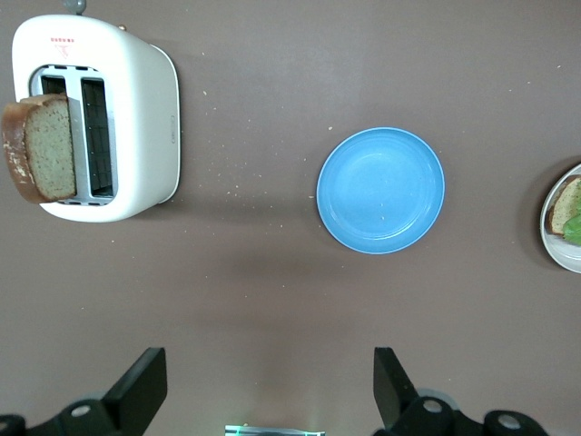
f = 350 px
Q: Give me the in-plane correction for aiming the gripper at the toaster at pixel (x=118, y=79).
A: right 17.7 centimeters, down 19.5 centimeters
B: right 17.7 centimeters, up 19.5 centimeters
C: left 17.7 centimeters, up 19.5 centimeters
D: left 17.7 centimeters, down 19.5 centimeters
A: C
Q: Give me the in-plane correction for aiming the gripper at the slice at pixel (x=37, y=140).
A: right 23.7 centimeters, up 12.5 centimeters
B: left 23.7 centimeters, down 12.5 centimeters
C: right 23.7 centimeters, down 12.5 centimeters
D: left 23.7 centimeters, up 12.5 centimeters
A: D
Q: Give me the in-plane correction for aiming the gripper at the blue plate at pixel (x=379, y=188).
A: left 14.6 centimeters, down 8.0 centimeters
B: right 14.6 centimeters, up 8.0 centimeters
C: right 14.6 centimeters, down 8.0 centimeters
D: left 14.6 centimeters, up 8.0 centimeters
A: B
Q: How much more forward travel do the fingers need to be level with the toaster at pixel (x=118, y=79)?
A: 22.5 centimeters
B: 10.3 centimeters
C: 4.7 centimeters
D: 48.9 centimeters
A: A
